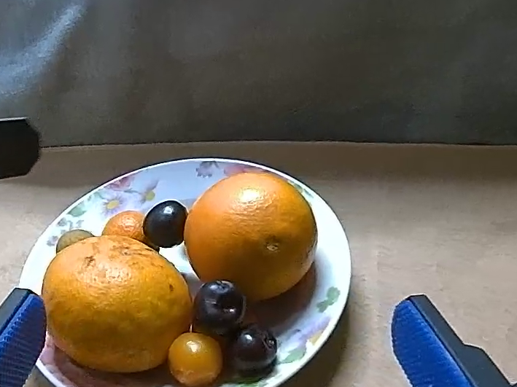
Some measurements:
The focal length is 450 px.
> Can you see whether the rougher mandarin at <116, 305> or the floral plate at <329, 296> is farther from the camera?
The floral plate, I'd say.
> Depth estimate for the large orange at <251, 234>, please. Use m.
It's roughly 0.193 m from the lens.
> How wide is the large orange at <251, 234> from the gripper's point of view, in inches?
roughly 2.5 in
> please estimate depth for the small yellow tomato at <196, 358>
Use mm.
175 mm.
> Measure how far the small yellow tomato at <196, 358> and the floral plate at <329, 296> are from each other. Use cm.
roughly 7.1 cm
